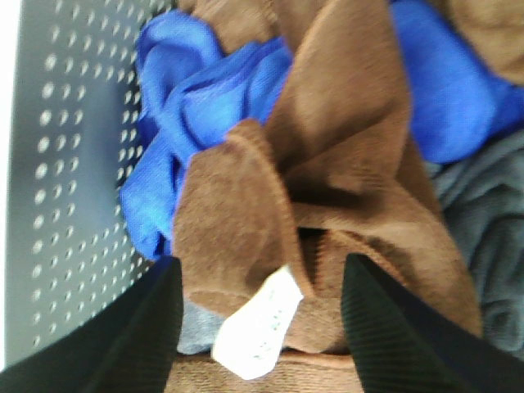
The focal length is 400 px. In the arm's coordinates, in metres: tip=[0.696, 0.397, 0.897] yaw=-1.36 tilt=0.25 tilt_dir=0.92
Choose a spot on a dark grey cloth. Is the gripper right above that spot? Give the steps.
Dark grey cloth: at (484, 229)
Spot straight below the gripper: (263, 275)
Offset right in the image: about 0.095 m
Offset up in the image: about -0.004 m
Image right, in the arm's axes = (cos(yaw), sin(yaw)) = (cos(-1.36), sin(-1.36)) = (0.209, -0.978)
Image up, in the arm's axes = (-sin(yaw), cos(yaw)) = (0.978, 0.209)
Move = offset right * image right + offset up * image up = 0.095 * (0.209, -0.978) + (-0.004) * (0.978, 0.209) = (0.016, -0.094) m
New position = tip + move = (0.696, 0.397) + (0.016, -0.094) = (0.712, 0.303) m
Length of the move = sqrt(0.016^2 + (-0.094)^2) = 0.095 m
Lined up (within 0.02 m)? 0.095 >= 0.02, so no
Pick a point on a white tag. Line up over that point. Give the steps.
White tag: at (261, 323)
Spot straight below the gripper: (263, 275)
Offset right in the image: about 0.000 m
Offset up in the image: about -0.014 m
Image right, in the arm's axes = (cos(yaw), sin(yaw)) = (cos(-1.36), sin(-1.36)) = (0.209, -0.978)
Image up, in the arm's axes = (-sin(yaw), cos(yaw)) = (0.978, 0.209)
Move = offset right * image right + offset up * image up = 0.000 * (0.209, -0.978) + (-0.014) * (0.978, 0.209) = (-0.014, -0.003) m
New position = tip + move = (0.696, 0.397) + (-0.014, -0.003) = (0.682, 0.394) m
Length of the move = sqrt((-0.014)^2 + (-0.003)^2) = 0.014 m
Lined up already (within 0.02 m)? 0.014 < 0.02, so yes
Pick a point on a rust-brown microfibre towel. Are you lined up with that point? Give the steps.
Rust-brown microfibre towel: at (344, 164)
Spot straight below the gripper: (263, 275)
Offset right in the image: about 0.025 m
Offset up in the image: about 0.031 m
Image right, in the arm's axes = (cos(yaw), sin(yaw)) = (cos(-1.36), sin(-1.36)) = (0.209, -0.978)
Image up, in the arm's axes = (-sin(yaw), cos(yaw)) = (0.978, 0.209)
Move = offset right * image right + offset up * image up = 0.025 * (0.209, -0.978) + 0.031 * (0.978, 0.209) = (0.036, -0.018) m
New position = tip + move = (0.696, 0.397) + (0.036, -0.018) = (0.732, 0.379) m
Length of the move = sqrt(0.036^2 + (-0.018)^2) = 0.040 m
Lined up (within 0.02 m)? 0.040 >= 0.02, so no
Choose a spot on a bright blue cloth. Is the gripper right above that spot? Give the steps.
Bright blue cloth: at (205, 91)
Spot straight below the gripper: (263, 275)
Offset right in the image: about -0.035 m
Offset up in the image: about 0.059 m
Image right, in the arm's axes = (cos(yaw), sin(yaw)) = (cos(-1.36), sin(-1.36)) = (0.209, -0.978)
Image up, in the arm's axes = (-sin(yaw), cos(yaw)) = (0.978, 0.209)
Move = offset right * image right + offset up * image up = -0.035 * (0.209, -0.978) + 0.059 * (0.978, 0.209) = (0.050, 0.047) m
New position = tip + move = (0.696, 0.397) + (0.050, 0.047) = (0.746, 0.444) m
Length of the move = sqrt(0.050^2 + 0.047^2) = 0.069 m
Lined up (within 0.02 m)? 0.069 >= 0.02, so no
